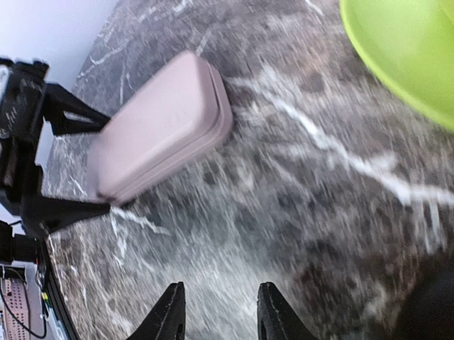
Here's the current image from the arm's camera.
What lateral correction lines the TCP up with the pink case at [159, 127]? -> left by 4 cm
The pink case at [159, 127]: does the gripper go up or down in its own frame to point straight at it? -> up
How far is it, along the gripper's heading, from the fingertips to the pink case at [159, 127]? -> 9 cm
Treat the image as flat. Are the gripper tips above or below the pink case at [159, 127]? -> below
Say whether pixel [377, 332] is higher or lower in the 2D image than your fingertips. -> lower
